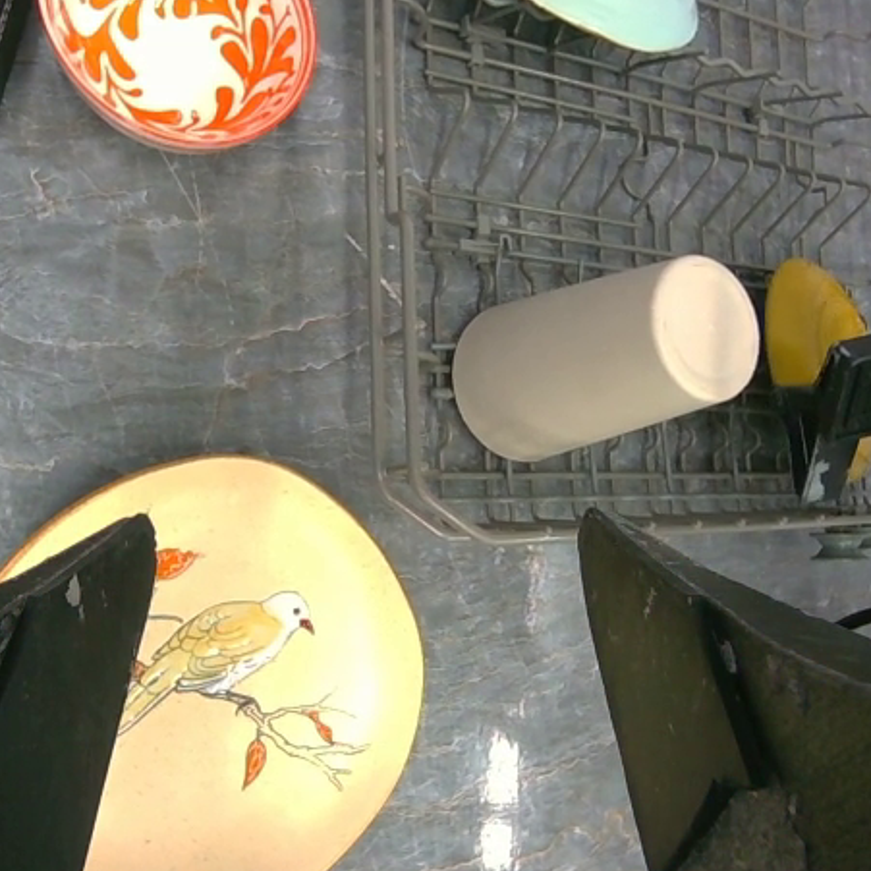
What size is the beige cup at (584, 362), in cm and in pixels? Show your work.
True size ≈ 14.2 cm
Edge pixels: (459, 401), (754, 310)
Size in pixels = √((754 - 459)² + (401 - 310)²) = 309 px
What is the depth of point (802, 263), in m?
0.466
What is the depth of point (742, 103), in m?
0.527
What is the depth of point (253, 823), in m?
0.340
